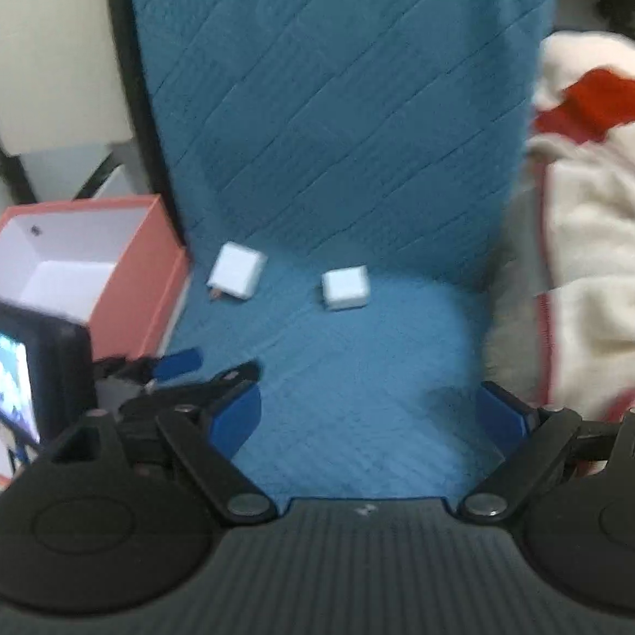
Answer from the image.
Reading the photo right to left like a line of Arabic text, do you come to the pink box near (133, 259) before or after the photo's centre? after
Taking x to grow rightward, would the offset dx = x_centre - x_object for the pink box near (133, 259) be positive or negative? positive
